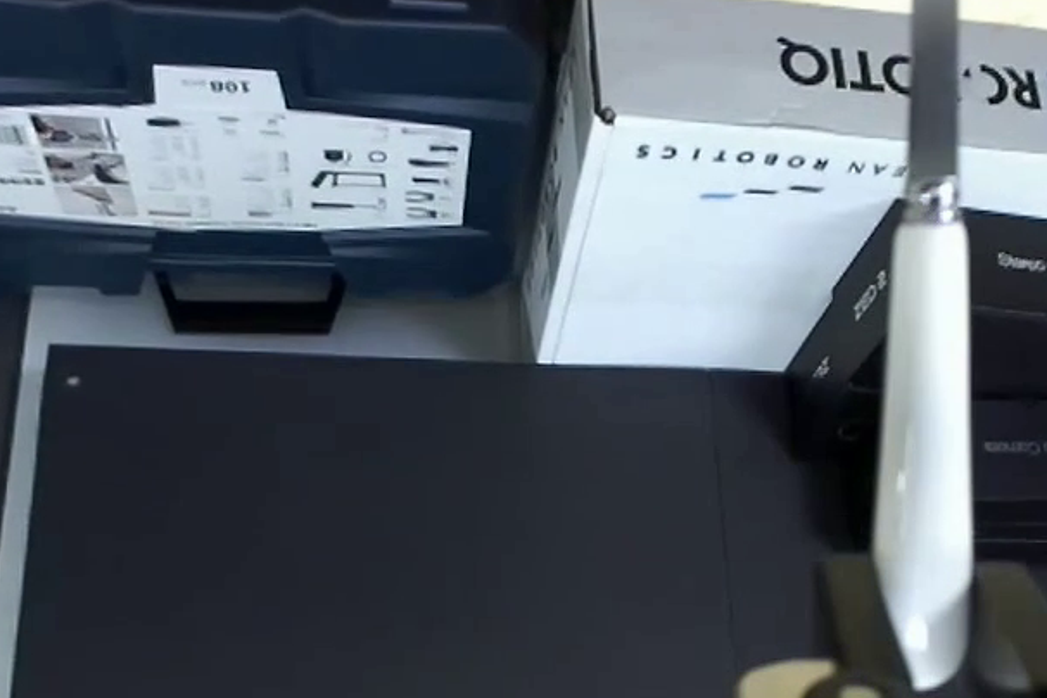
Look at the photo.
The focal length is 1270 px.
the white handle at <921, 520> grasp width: 0.01 meters
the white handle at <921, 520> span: 0.06 meters
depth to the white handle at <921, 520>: 0.16 meters
